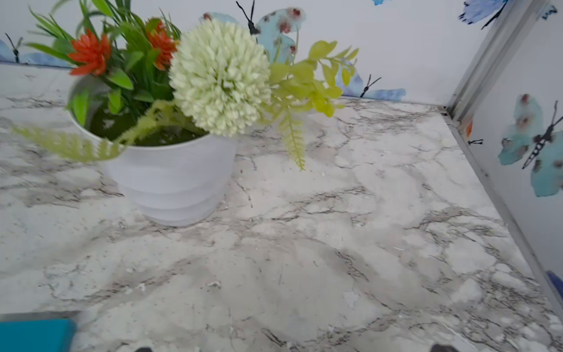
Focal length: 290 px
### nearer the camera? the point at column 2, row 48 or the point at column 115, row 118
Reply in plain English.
Looking at the point at column 2, row 48 and the point at column 115, row 118, the camera sits closer to the point at column 115, row 118.

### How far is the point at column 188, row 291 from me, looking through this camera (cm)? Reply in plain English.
The point at column 188, row 291 lies at roughly 25.4 cm from the camera.

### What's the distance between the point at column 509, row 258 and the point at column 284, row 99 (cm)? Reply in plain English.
The Euclidean distance from the point at column 509, row 258 to the point at column 284, row 99 measures 31.0 cm.

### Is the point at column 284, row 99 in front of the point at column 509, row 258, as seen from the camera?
yes

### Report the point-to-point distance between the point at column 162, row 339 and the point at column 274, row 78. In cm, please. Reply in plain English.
Measured point to point, the point at column 162, row 339 and the point at column 274, row 78 are 20.5 cm apart.

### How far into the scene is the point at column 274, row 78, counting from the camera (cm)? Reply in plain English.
The distance from the camera to the point at column 274, row 78 is 20.1 cm.

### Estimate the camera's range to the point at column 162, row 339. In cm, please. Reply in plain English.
From the lens, the point at column 162, row 339 is about 22.7 cm away.

